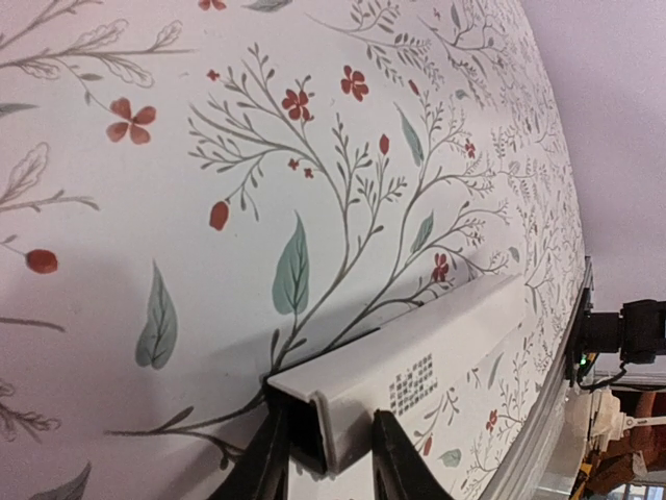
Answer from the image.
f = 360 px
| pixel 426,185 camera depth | 166 mm |
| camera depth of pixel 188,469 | 81 mm |
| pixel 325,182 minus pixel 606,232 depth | -421 mm |
